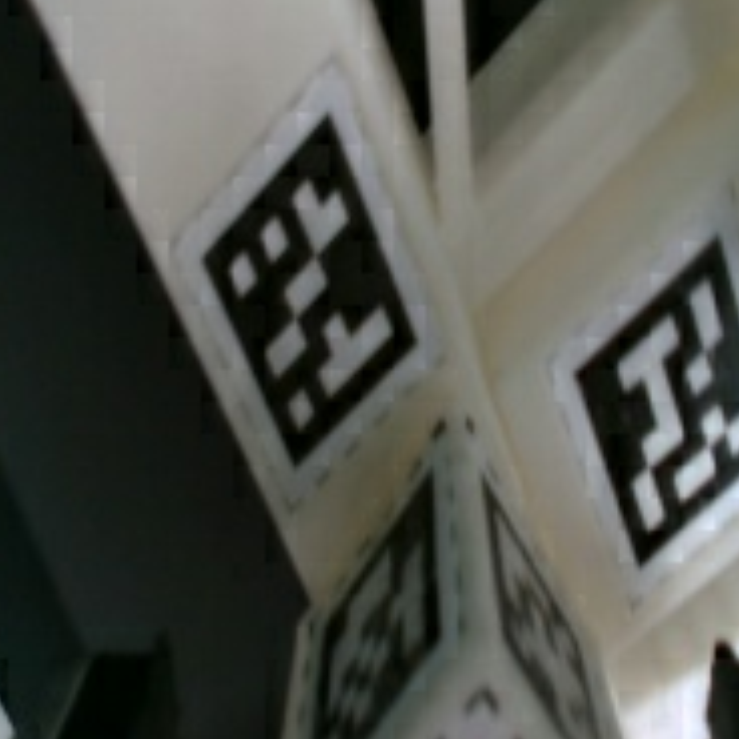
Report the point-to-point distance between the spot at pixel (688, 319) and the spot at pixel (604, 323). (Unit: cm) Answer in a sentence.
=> They're about 1.1cm apart.
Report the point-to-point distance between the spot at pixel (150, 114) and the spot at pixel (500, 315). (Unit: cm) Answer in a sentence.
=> They're about 4.7cm apart.
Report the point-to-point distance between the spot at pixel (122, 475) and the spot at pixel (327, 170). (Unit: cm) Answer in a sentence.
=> They're about 11.4cm apart.
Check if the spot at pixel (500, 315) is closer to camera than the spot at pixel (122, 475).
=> yes
